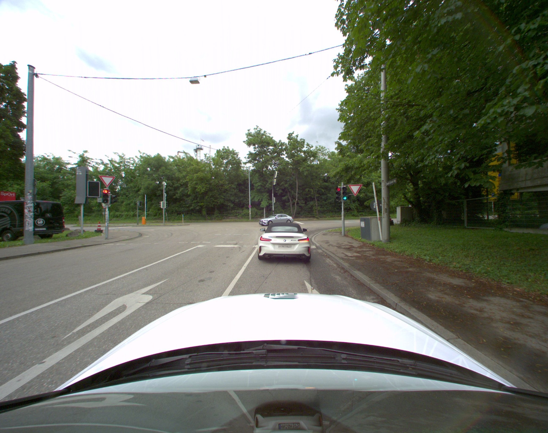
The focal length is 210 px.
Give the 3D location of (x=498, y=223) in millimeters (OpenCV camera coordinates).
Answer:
(11972, 441, 11136)

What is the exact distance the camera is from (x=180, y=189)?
1460 inches

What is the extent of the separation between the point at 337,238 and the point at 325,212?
28336 millimetres

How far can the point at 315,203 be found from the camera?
38.5m

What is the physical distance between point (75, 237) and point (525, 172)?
2555 cm

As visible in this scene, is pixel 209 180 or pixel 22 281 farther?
pixel 209 180

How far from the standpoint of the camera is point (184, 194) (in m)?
40.1

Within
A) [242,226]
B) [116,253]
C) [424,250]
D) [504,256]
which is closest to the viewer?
[504,256]

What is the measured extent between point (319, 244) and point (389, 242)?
126 inches

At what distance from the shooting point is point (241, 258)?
736 cm

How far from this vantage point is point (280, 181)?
39817 millimetres

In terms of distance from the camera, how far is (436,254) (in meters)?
6.57

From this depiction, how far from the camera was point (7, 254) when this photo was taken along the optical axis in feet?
26.4

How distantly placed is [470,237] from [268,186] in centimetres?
3251

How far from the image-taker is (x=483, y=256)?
19.0 ft

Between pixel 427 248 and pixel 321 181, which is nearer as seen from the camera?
pixel 427 248

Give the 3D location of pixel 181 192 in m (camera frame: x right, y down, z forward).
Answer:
(-17.72, -4.13, 37.86)

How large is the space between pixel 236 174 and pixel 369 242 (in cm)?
3320

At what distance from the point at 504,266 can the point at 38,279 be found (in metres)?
11.1

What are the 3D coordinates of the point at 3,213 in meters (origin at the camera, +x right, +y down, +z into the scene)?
(-15.31, -0.09, 11.46)

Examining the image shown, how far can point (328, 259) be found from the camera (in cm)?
728

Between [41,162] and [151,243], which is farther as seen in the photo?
[41,162]

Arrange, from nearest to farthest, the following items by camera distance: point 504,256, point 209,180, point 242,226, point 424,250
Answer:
point 504,256 → point 424,250 → point 242,226 → point 209,180
